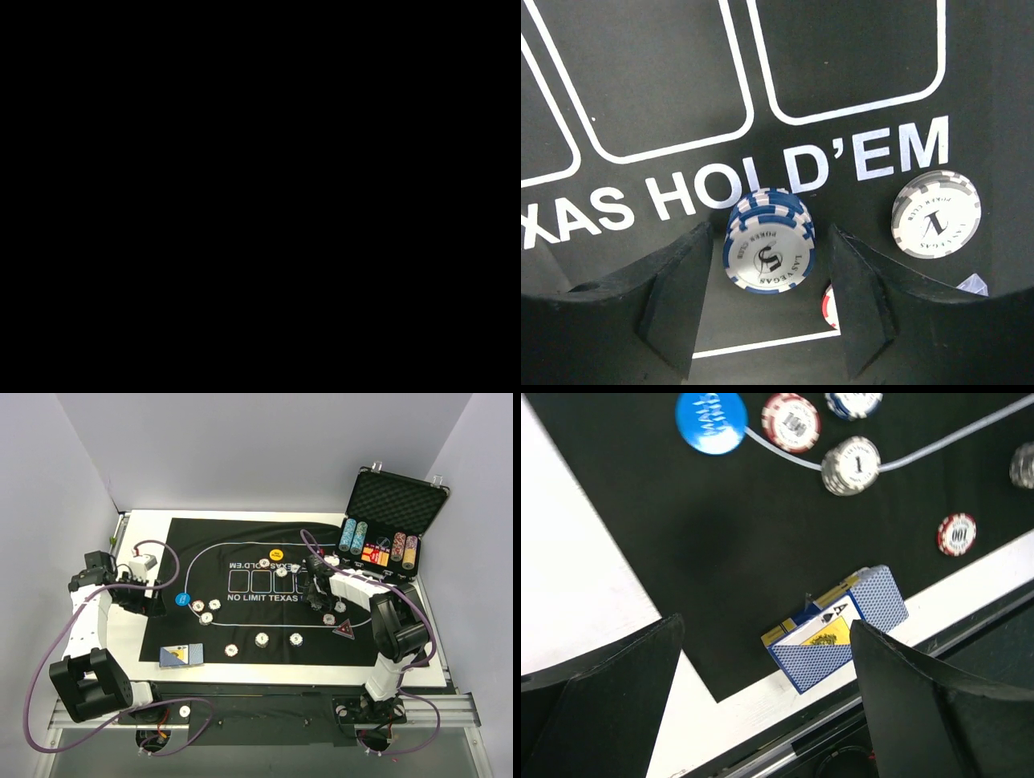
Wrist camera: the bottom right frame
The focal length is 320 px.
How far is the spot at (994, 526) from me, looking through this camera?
32.7 cm

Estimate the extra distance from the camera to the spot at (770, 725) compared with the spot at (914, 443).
4.7 cm

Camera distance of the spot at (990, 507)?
31.8 cm

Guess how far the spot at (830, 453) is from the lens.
25.5 cm

